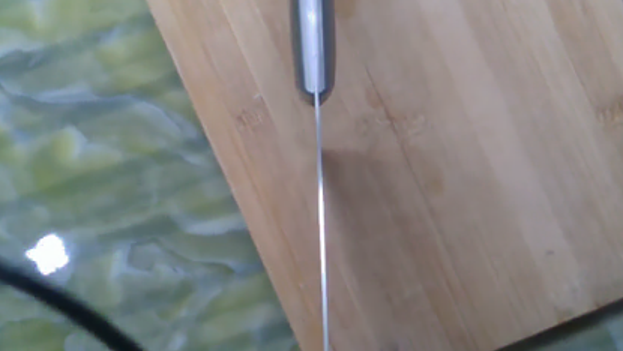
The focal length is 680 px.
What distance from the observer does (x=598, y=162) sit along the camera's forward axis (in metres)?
0.359

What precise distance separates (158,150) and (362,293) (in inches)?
5.84

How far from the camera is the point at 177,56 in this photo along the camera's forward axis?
39.0 cm

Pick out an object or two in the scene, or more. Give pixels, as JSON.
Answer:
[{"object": "knife", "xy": [311, 27]}]

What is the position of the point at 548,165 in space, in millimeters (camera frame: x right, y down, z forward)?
(128, -5, 362)

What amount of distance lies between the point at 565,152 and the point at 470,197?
55 mm

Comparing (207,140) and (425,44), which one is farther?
(207,140)

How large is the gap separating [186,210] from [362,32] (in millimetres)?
146

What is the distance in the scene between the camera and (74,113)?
1.368 ft

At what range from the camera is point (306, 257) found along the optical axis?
37.9cm

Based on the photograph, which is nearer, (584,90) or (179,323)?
(584,90)

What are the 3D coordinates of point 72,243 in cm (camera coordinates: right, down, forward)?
(-14.4, 4.1, 41.6)

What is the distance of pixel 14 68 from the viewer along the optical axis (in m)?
0.423

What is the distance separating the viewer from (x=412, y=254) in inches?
14.61

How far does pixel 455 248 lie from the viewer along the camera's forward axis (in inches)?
14.49

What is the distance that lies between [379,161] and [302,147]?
0.043 meters

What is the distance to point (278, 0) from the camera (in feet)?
1.255
